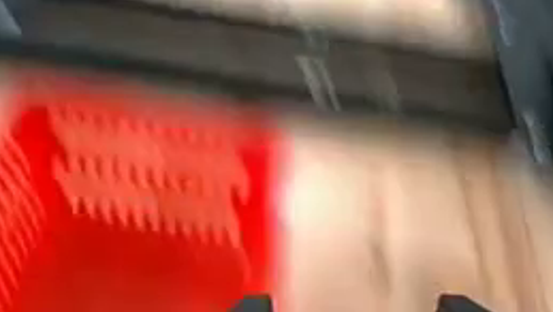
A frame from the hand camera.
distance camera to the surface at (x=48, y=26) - 37.5 cm.
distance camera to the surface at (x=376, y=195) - 34.5 cm.
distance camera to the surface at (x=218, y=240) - 29.2 cm.
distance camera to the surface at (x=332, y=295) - 29.8 cm.
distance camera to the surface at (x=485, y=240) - 33.5 cm.
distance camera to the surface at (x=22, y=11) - 37.9 cm.
